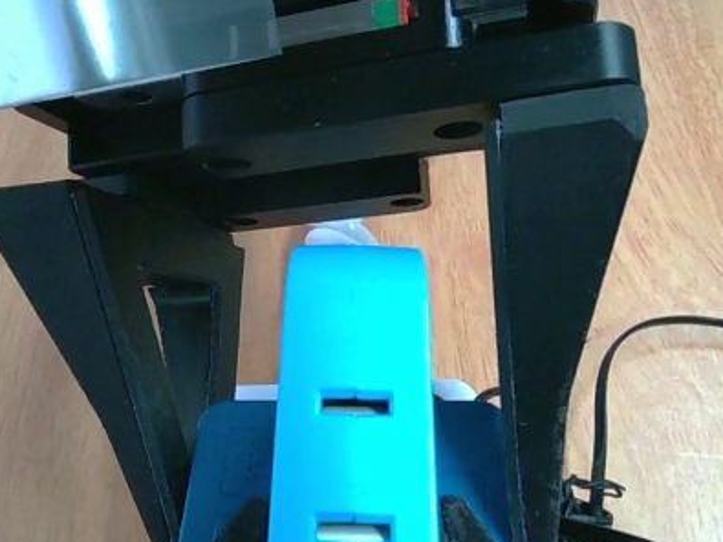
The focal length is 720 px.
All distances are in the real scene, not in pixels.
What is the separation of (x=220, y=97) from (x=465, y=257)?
0.163 meters

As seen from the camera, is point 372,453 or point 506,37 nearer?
point 372,453

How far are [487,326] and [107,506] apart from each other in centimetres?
13.5

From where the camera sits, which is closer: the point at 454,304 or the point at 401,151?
the point at 401,151

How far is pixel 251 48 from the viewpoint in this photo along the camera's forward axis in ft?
0.253

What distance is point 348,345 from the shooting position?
0.256 feet

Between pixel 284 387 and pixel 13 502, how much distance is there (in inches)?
7.48

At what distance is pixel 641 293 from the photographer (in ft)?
0.798

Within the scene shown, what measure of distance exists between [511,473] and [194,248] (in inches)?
2.91

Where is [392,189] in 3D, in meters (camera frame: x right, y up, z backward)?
(0.006, 0.017, -0.150)

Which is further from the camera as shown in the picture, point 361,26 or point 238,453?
point 238,453

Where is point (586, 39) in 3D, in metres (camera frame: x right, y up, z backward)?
(0.030, 0.030, -0.095)

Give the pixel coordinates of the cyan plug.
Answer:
[356, 400]

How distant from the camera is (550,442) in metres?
0.110

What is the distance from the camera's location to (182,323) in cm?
15.1

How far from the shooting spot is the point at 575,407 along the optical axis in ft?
0.733

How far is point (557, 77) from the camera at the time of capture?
94 mm

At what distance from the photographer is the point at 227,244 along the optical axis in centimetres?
16.0
